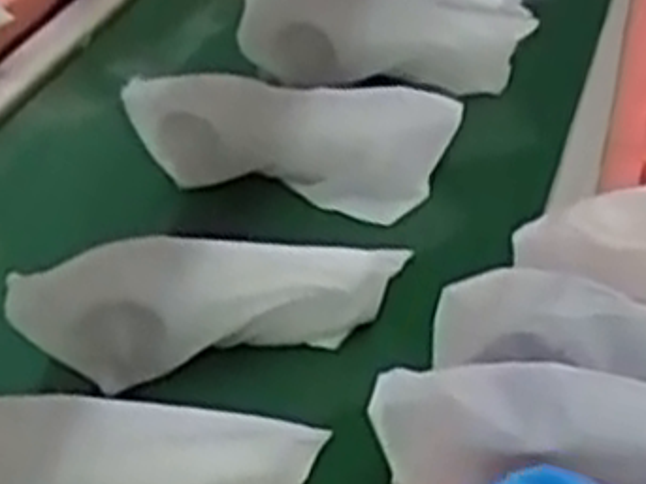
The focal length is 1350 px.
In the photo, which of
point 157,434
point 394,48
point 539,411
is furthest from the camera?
point 394,48

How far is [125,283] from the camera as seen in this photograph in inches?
26.54

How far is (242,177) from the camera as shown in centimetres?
84.5

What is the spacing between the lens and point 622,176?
2.652 feet

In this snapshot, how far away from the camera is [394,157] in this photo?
829 mm

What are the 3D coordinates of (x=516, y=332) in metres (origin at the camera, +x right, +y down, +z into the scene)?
(0.083, 0.039, 0.574)

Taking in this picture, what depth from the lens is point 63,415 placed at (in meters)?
0.572

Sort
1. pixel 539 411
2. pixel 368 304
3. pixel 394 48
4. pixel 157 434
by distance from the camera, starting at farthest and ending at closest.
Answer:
pixel 394 48
pixel 368 304
pixel 157 434
pixel 539 411

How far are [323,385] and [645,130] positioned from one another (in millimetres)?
276

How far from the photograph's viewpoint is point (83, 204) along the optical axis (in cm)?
113.9

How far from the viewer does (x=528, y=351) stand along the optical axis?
1.850 feet

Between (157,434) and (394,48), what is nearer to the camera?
(157,434)

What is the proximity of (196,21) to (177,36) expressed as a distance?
0.043m

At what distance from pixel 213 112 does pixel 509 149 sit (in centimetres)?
23.5

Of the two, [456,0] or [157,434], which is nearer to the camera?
[157,434]

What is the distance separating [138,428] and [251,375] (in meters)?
0.136

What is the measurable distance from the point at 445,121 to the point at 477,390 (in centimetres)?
33.8

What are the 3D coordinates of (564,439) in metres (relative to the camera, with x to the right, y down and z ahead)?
(0.091, 0.074, 0.498)

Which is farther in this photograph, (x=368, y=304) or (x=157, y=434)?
(x=368, y=304)

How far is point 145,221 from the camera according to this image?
865 millimetres

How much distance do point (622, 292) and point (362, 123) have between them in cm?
27.1

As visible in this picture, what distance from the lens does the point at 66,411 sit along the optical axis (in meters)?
0.573

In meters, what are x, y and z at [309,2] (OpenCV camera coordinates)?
(-0.008, -0.164, 0.945)
